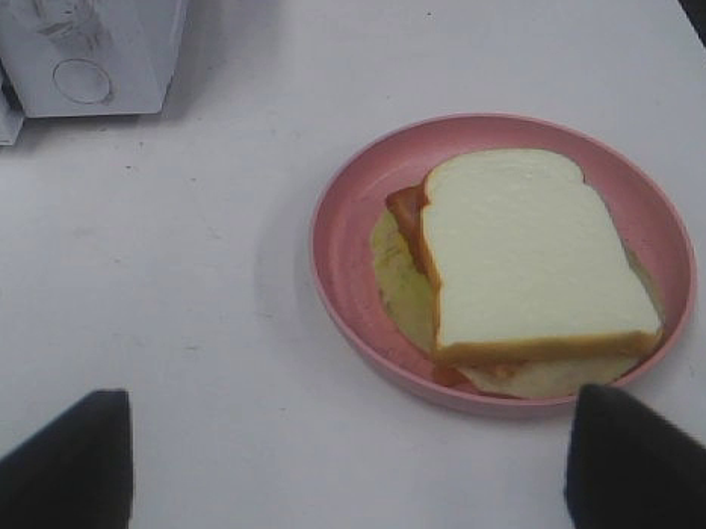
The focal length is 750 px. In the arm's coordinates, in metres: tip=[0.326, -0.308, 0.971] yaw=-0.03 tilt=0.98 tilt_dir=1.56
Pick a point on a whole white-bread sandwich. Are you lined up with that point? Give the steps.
Whole white-bread sandwich: pixel (525, 268)
Where the gripper would land, going straight down: below the picture
Gap right in the picture ~ 0.091 m
Gap up in the picture ~ 0.168 m
Picture right, in the arm's axes = (cos(yaw), sin(yaw)) = (cos(-0.03), sin(-0.03)) = (1.000, -0.030)
Picture up, in the arm's axes = (-sin(yaw), cos(yaw)) = (0.030, 1.000)
Move = gap right * picture right + gap up * picture up = 0.091 * (1.000, -0.030) + 0.168 * (0.030, 1.000) = (0.096, 0.165) m
Goal = tip + move = (0.326, -0.308) + (0.096, 0.165) = (0.422, -0.143) m
Length of the move = sqrt(0.096**2 + 0.165**2) = 0.191 m
Lined up (within 0.02 m)? 0.191 >= 0.02, so no
